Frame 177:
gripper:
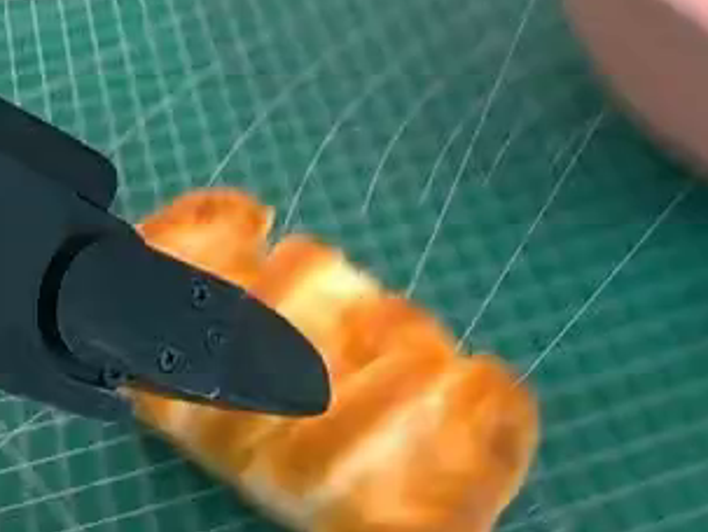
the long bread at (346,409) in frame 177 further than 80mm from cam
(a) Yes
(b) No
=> a
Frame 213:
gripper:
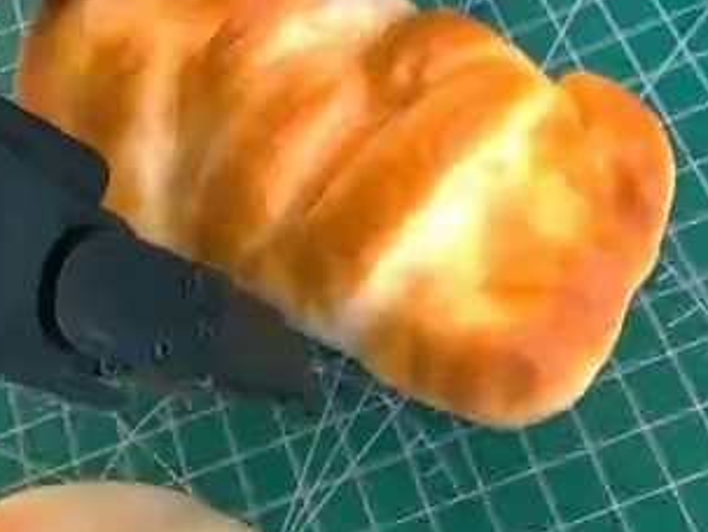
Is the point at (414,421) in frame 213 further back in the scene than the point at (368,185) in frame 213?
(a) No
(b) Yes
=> b
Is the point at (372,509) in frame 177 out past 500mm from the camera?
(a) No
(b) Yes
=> a
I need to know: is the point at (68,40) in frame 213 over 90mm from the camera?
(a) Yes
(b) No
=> a
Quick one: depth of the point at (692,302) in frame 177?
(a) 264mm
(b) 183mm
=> a
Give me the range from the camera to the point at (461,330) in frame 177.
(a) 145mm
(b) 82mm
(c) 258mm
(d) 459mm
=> c
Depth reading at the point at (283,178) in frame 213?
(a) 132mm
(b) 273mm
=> a
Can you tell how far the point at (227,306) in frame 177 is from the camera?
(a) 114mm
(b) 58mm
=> a
